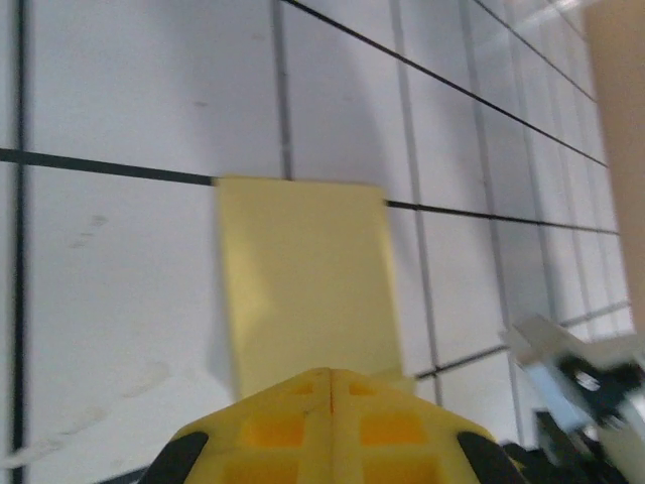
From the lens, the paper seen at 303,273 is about 18 centimeters away.
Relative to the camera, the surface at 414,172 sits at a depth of 25 centimeters.
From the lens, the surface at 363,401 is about 7 centimeters away.
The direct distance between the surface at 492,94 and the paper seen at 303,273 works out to 27 centimeters.
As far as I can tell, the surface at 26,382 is 11 centimeters from the camera.
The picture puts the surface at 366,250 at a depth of 21 centimeters.
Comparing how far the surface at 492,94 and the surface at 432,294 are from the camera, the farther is the surface at 492,94.
